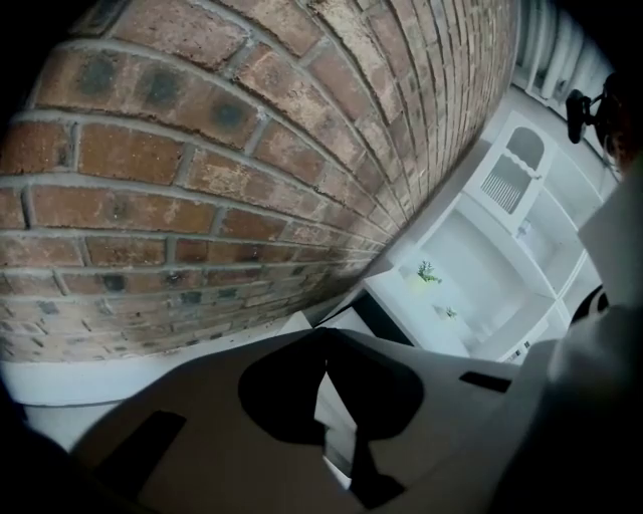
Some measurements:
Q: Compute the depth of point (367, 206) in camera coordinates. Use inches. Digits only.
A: 15.2
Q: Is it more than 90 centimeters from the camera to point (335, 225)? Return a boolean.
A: false
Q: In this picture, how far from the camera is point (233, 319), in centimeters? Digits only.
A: 38.5
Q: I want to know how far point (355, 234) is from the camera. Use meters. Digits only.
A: 0.468
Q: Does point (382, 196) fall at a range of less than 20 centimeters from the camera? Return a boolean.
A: false
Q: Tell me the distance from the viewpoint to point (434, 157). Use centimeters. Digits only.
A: 41.0
